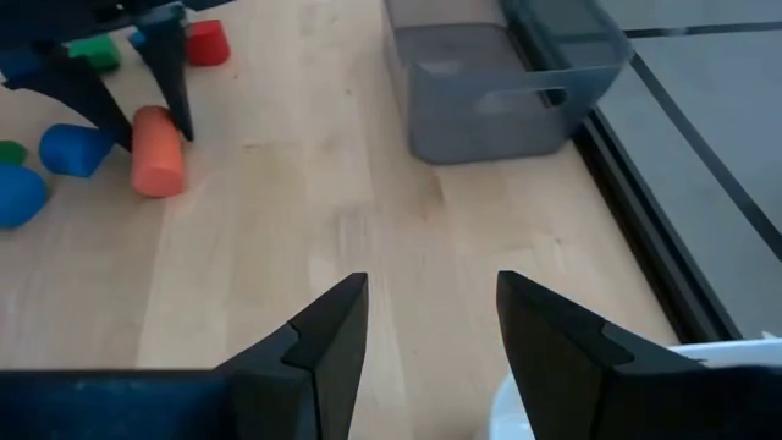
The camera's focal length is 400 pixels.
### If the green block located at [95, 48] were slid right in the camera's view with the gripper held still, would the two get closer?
yes

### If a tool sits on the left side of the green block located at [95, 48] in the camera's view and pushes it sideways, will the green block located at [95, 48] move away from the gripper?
no

